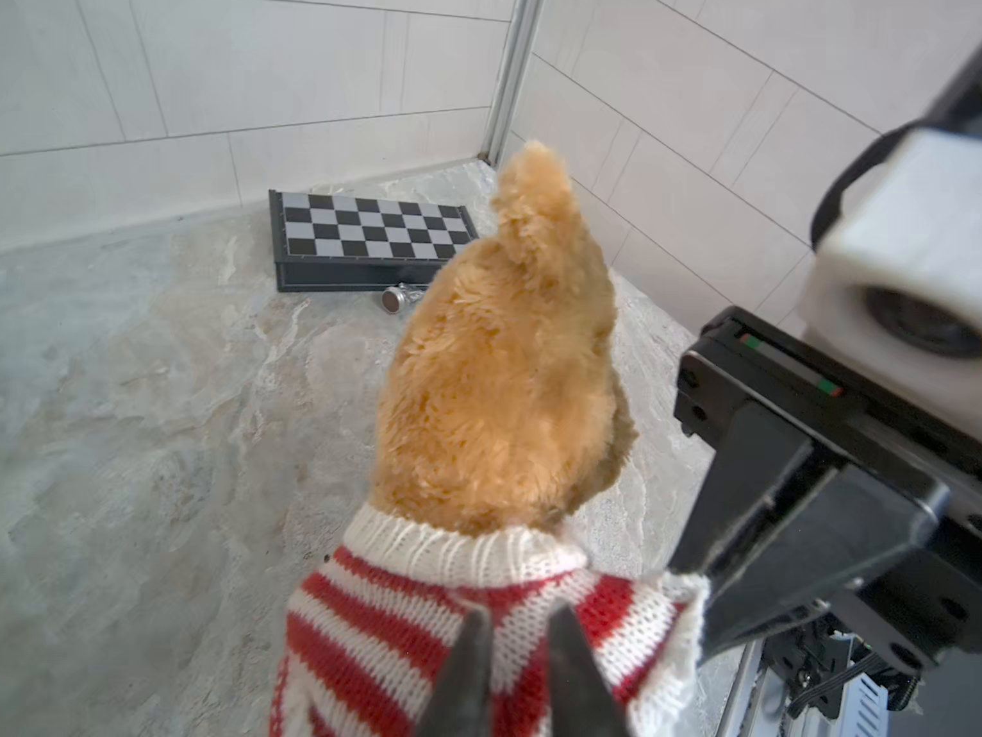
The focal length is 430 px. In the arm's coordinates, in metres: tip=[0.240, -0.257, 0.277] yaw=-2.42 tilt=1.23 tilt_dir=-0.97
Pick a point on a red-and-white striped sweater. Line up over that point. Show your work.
Red-and-white striped sweater: at (379, 607)
Going straight down, the gripper lands at: (503, 637)
Gap right in the image ~ -0.028 m
Gap up in the image ~ 0.010 m
Image right, in the arm's axes = (cos(yaw), sin(yaw)) = (cos(-2.42), sin(-2.42)) = (-0.751, -0.661)
Image up, in the arm's axes = (-sin(yaw), cos(yaw)) = (0.661, -0.751)
Move = gap right * image right + gap up * image up = -0.028 * (-0.751, -0.661) + 0.010 * (0.661, -0.751) = (0.028, 0.011) m
Goal = tip + move = (0.240, -0.257) + (0.028, 0.011) = (0.268, -0.246) m
Length of the move = sqrt(0.028**2 + 0.011**2) = 0.030 m
Lined up before the move (within 0.02 m)? 0.030 >= 0.02, so no
